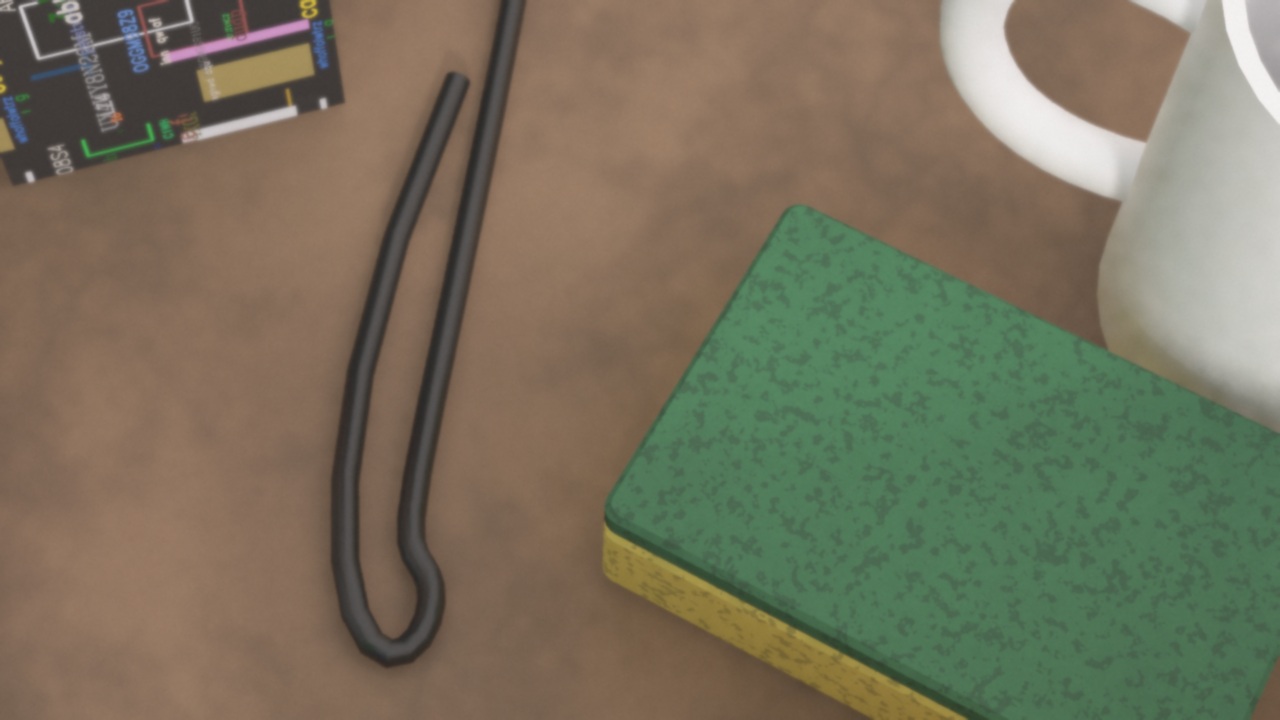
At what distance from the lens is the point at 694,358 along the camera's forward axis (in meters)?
0.350

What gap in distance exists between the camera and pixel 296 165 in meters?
0.393

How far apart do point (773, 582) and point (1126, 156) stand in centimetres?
9.3

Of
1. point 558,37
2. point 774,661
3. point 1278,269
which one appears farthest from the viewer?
point 558,37

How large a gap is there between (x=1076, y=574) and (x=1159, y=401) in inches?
1.25

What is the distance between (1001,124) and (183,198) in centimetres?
13.5

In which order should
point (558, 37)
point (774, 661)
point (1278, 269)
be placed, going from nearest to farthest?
1. point (1278, 269)
2. point (774, 661)
3. point (558, 37)

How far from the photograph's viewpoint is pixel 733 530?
33.7 cm

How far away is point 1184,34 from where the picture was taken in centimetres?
41.0

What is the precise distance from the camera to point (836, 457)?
0.342m

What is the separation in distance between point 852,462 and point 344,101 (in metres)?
0.115

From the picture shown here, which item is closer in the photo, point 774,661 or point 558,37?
point 774,661

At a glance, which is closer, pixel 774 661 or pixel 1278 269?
pixel 1278 269

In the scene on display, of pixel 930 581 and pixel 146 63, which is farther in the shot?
pixel 146 63

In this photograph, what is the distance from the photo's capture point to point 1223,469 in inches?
13.51

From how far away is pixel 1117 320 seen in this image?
37.4cm

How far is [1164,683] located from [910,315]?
67 mm

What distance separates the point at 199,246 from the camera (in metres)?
0.385

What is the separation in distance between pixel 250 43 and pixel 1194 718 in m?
0.180

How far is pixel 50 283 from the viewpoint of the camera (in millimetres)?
381

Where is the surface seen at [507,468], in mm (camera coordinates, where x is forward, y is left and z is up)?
(368, 21, -17)

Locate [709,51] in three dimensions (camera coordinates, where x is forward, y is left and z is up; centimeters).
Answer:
(40.6, -1.2, 5.4)

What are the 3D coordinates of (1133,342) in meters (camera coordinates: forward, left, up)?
(0.369, -0.078, 0.003)
